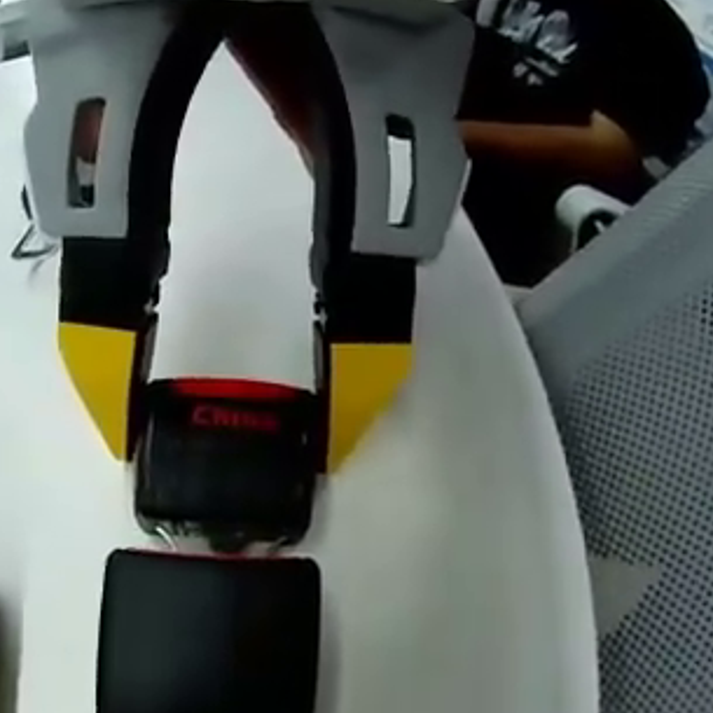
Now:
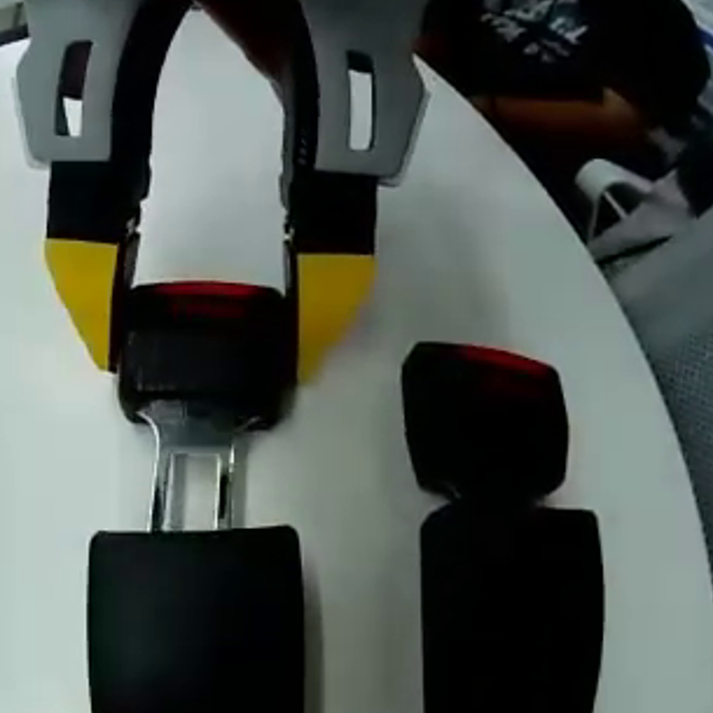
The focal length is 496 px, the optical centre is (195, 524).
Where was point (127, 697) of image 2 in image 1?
moved
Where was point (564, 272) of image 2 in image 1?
[457, 285]
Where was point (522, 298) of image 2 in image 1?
hidden
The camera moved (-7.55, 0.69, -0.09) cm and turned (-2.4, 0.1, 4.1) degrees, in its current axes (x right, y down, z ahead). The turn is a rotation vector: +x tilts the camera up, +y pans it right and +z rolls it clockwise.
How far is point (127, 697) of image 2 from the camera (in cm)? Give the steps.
Match in image 1: it moved, so can't triangulate
Estimated depth ~ 10.1 cm
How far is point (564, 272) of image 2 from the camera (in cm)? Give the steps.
Match in image 1: (457, 285)
Lens distortion: too large to triangulate
Estimated depth ~ 16.4 cm
